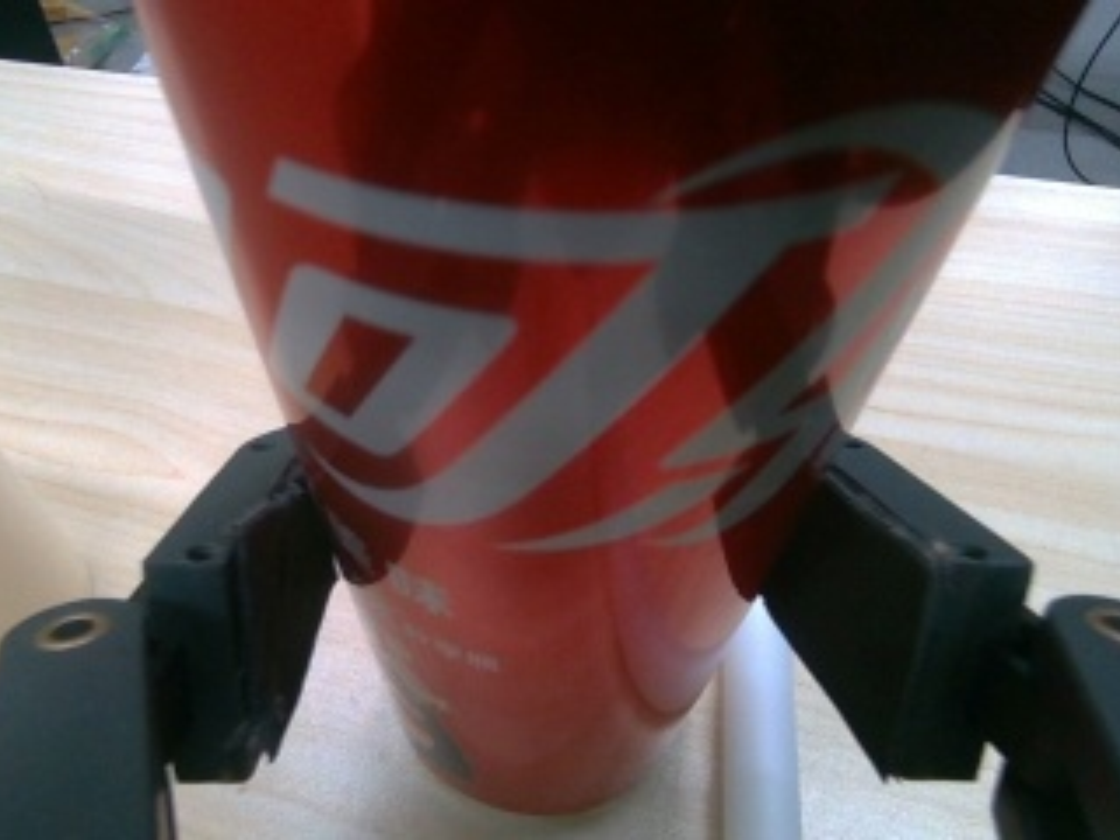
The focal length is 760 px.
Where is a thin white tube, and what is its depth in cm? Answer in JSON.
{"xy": [757, 687], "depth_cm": 14.3}
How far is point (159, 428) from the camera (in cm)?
18.9
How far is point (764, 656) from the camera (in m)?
0.15
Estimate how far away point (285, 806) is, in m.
0.13
